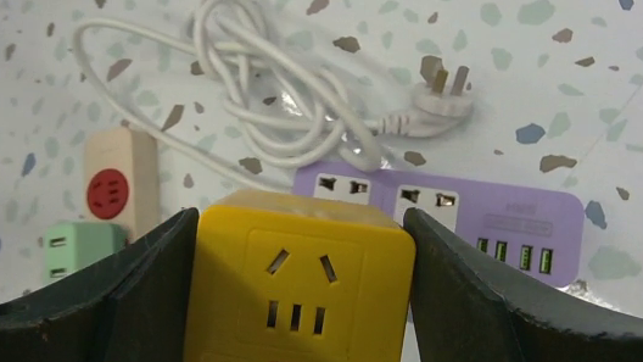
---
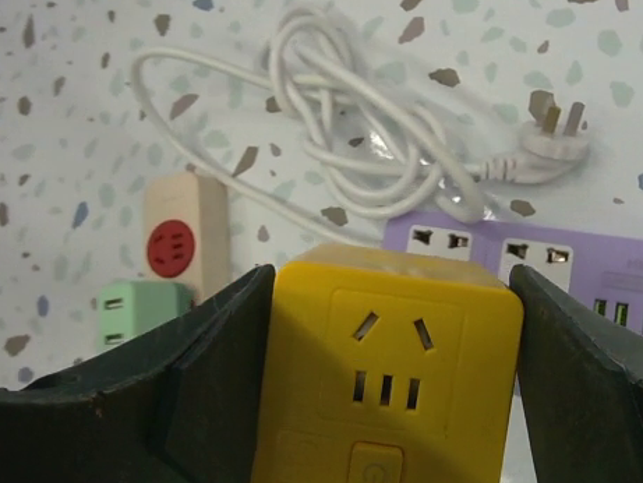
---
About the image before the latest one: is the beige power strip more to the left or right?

Left.

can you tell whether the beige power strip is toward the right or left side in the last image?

Left.

